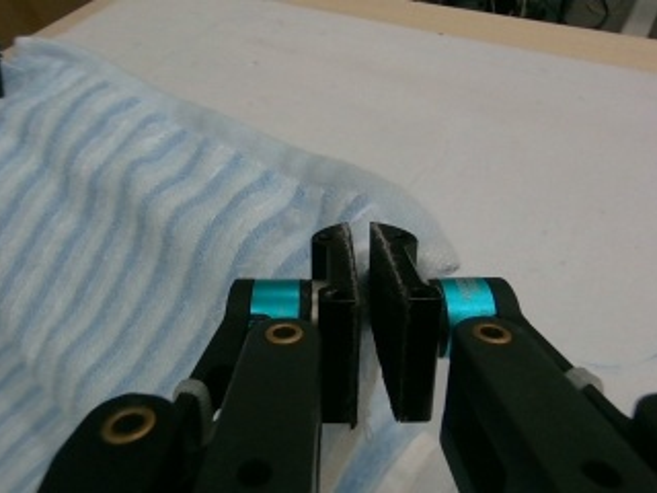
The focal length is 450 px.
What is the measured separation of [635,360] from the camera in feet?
0.574

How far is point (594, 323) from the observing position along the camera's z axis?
186mm

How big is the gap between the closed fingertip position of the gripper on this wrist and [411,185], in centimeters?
14.8

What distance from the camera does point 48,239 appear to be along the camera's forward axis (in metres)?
0.192

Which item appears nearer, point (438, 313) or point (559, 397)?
point (559, 397)

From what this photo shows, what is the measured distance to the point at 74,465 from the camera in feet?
0.153

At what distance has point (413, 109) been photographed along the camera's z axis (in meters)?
0.292

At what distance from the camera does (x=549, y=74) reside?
0.292 meters

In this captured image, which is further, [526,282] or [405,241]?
[526,282]

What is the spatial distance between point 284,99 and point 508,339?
28.8cm

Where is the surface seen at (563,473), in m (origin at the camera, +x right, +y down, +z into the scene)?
(0.024, 0.023, 0.046)

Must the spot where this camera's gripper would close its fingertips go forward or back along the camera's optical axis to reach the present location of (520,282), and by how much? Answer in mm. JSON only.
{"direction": "forward", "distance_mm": 90}

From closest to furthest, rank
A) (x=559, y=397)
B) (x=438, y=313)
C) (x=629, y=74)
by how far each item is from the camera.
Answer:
(x=559, y=397), (x=438, y=313), (x=629, y=74)

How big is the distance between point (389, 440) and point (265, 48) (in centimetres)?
32.8

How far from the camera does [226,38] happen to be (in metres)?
0.402

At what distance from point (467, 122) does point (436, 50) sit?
0.292ft

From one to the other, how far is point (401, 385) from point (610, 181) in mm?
208

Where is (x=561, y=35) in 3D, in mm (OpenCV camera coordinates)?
(164, -148, 318)

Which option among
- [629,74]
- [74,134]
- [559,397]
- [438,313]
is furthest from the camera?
[629,74]

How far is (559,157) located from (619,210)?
4.4 cm

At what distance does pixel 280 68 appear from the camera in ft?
1.154

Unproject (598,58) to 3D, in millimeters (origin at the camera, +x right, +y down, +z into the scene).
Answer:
(175, -122, 294)

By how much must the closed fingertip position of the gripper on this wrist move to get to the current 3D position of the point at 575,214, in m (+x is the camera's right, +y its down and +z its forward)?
(0.115, -0.022, 0.108)

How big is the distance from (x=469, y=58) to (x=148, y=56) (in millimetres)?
283

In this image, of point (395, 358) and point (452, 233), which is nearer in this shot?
point (395, 358)

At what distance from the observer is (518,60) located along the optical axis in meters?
0.307

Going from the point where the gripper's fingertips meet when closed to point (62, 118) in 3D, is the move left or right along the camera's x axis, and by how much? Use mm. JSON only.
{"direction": "left", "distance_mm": 128}
